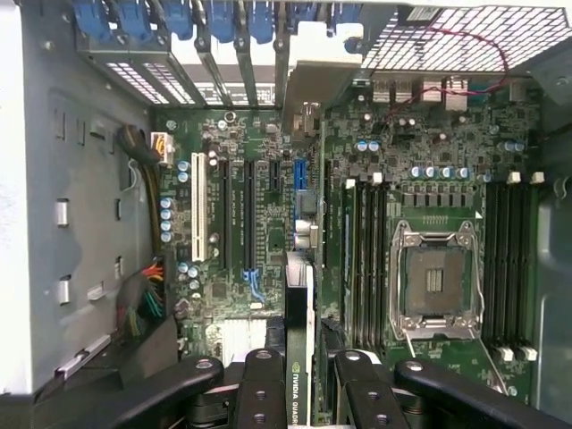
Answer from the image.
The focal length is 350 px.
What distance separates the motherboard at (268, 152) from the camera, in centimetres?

29.2

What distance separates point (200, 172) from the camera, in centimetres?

27.6

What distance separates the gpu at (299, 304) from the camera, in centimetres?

13.3

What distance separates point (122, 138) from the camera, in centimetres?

22.5

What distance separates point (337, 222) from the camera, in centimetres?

29.5

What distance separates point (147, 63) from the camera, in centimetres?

19.4

